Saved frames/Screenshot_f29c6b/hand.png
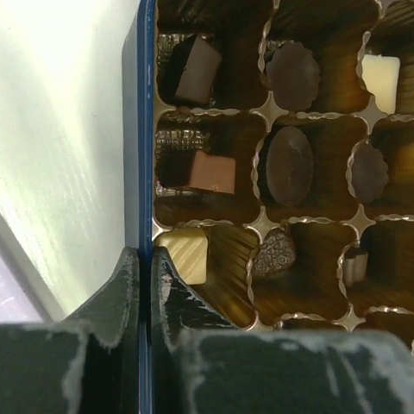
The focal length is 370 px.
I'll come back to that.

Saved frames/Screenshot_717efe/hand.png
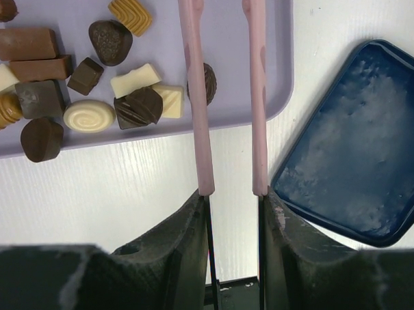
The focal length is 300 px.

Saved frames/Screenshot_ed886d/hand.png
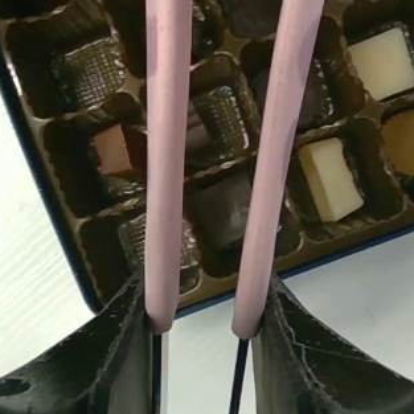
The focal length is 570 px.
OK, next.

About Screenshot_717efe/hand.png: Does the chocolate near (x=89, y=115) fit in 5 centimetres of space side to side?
Yes.
